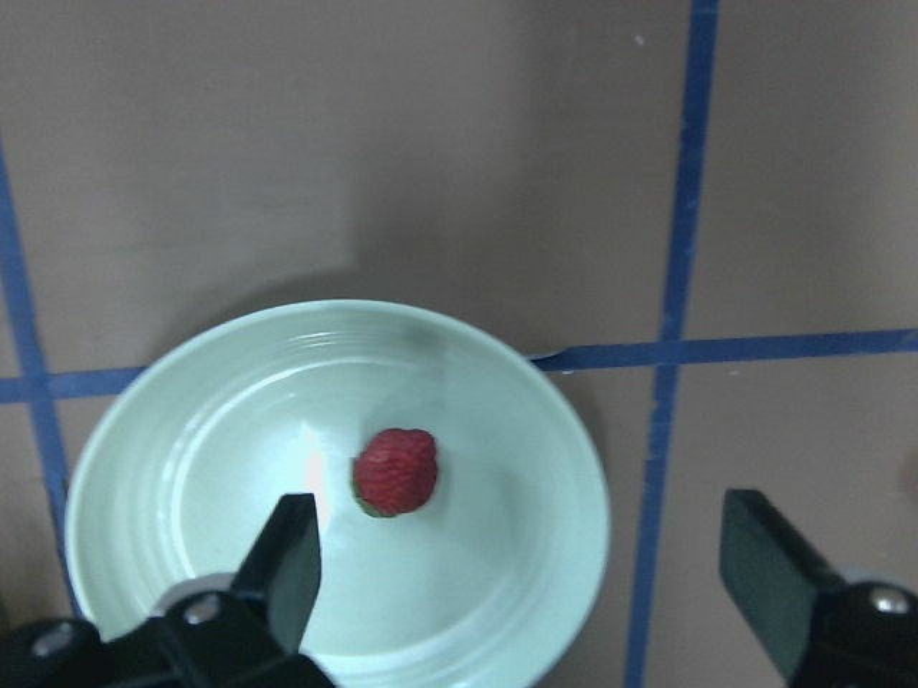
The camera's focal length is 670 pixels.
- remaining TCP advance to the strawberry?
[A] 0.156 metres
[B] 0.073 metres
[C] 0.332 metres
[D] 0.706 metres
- [B]
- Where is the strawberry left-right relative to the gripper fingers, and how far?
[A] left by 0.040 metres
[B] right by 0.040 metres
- [A]
